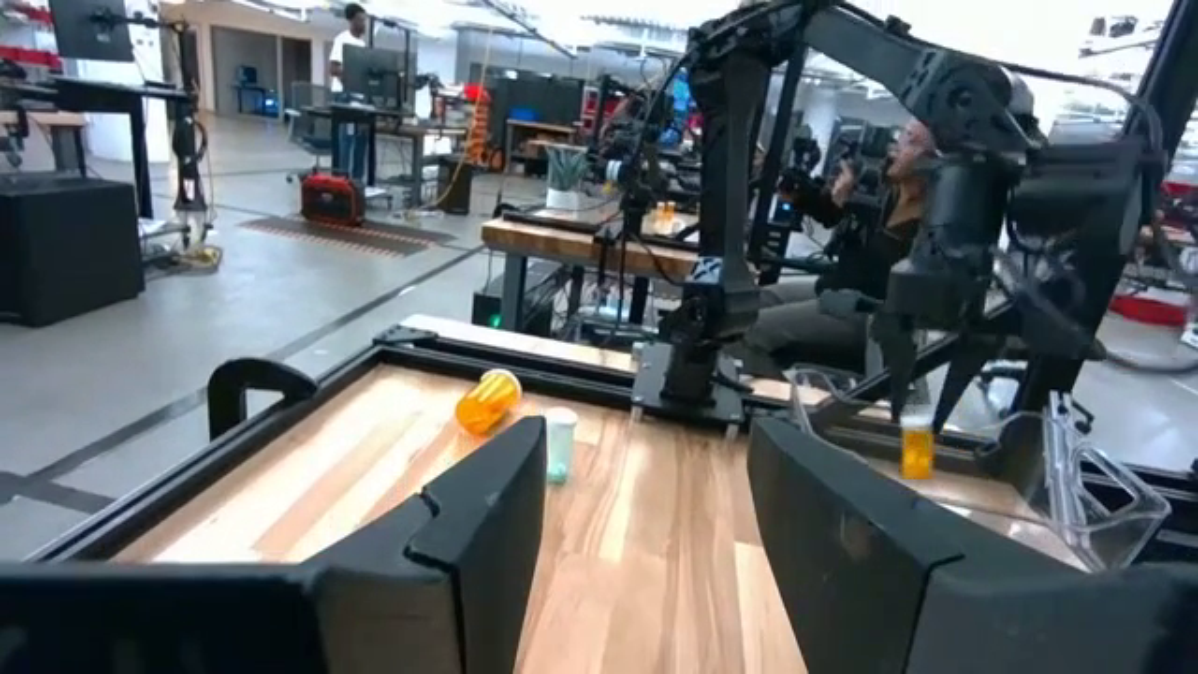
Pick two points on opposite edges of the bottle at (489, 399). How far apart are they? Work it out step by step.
Real span ≈ 7.8 cm
Edges: (462, 427), (514, 375)
Span in pixels = √((514 - 462)² + (427 - 375)²) = 74 px
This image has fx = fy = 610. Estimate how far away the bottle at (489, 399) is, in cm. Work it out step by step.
Depth = focal length × real span / span in pixels = 610 × 7.8 / 74 = 64.3 cm
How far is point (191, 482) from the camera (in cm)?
44.8
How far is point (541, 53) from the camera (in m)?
4.819
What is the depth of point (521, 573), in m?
0.087
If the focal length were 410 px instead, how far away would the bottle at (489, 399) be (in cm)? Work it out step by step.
Depth = focal length × real span / span in pixels = 410 × 7.8 / 74 = 43.2 cm
